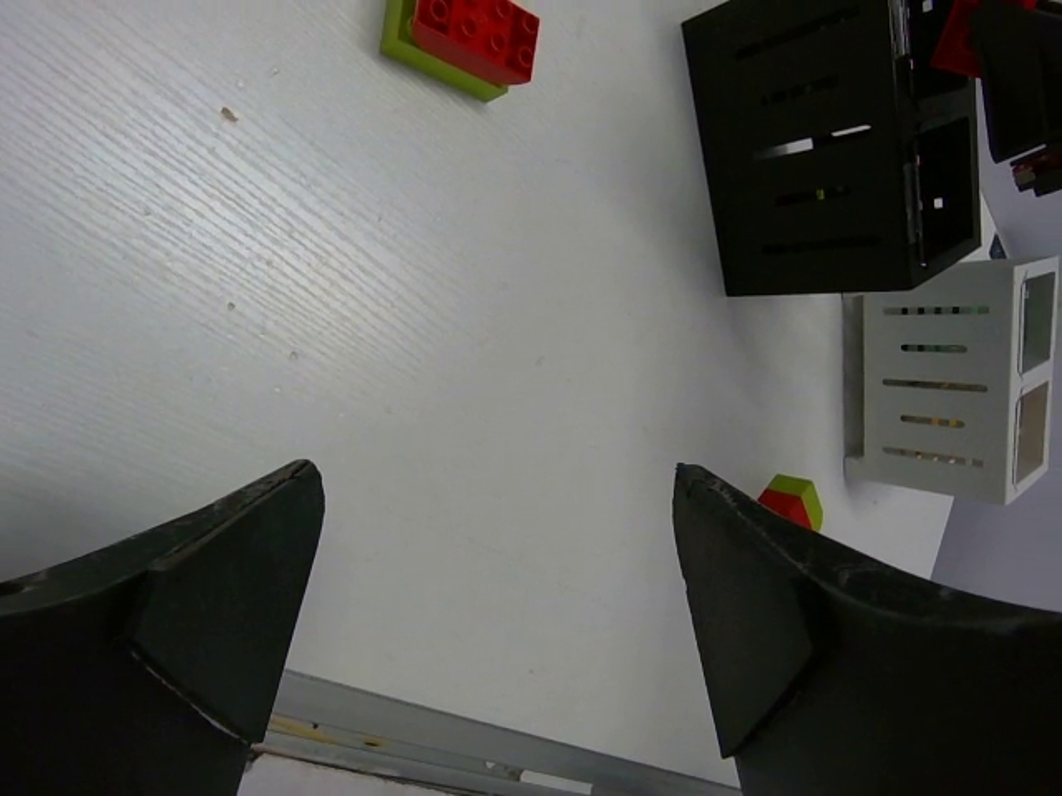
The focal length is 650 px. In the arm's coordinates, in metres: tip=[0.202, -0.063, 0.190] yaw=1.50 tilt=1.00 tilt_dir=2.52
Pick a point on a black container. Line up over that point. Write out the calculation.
Black container: pixel (820, 151)
Spot straight below the gripper: (254, 414)
Offset right in the picture ≈ 0.304 m
Offset up in the picture ≈ 0.149 m
Picture right, in the arm's axes = (cos(yaw), sin(yaw)) = (cos(1.50), sin(1.50)) = (0.071, 0.997)
Picture up, in the arm's axes = (-sin(yaw), cos(yaw)) = (-0.997, 0.071)
Move = offset right × picture right + offset up × picture up = 0.304 × (0.071, 0.997) + 0.149 × (-0.997, 0.071) = (-0.127, 0.314) m
Goal = tip + move = (0.202, -0.063) + (-0.127, 0.314) = (0.075, 0.251) m
Distance to move = √((-0.127)² + 0.314²) = 0.339 m
Already lined up (within 0.02 m)? 0.339 ≥ 0.02, so no
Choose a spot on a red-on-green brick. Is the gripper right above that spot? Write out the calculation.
Red-on-green brick: pixel (472, 37)
Spot straight below the gripper: (254, 414)
Offset right in the picture ≈ 0.086 m
Offset up in the picture ≈ 0.171 m
Picture right, in the arm's axes = (cos(yaw), sin(yaw)) = (cos(1.50), sin(1.50)) = (0.071, 0.997)
Picture up, in the arm's axes = (-sin(yaw), cos(yaw)) = (-0.997, 0.071)
Move = offset right × picture right + offset up × picture up = 0.086 × (0.071, 0.997) + 0.171 × (-0.997, 0.071) = (-0.164, 0.098) m
Goal = tip + move = (0.202, -0.063) + (-0.164, 0.098) = (0.038, 0.035) m
Distance to move = √((-0.164)² + 0.098²) = 0.191 m
Lined up (within 0.02 m)? 0.191 ≥ 0.02, so no
